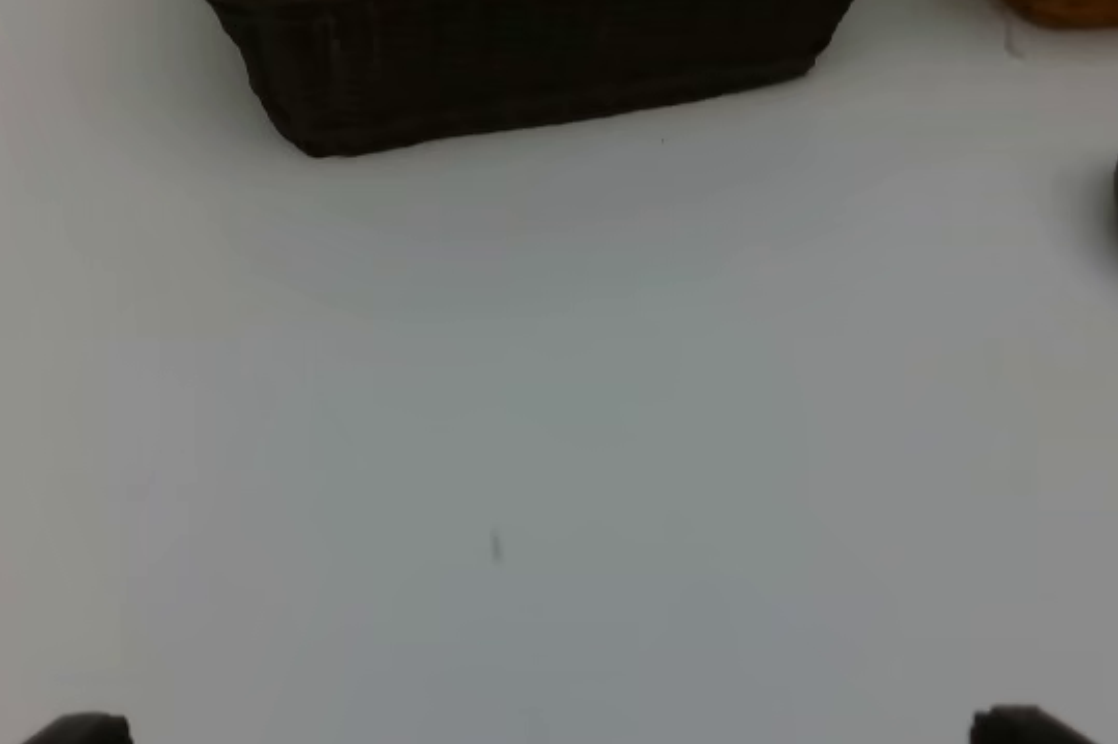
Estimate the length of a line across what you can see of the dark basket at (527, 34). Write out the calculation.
Actual size: about 23.9 cm
Edge pixels: (239, 48), (824, 48)
Size in the image = 824 - 239 = 585 px
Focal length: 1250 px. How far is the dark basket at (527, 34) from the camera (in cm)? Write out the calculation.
Depth = focal length * actual size / size in the image = 1250 * 23.9 / 585 = 51.1 cm
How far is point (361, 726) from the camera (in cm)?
37.5
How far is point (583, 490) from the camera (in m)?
0.426
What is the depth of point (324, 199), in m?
0.498
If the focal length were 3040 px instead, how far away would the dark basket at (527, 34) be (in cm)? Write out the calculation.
Depth = focal length * actual size / size in the image = 3040 * 23.9 / 585 = 124.2 cm
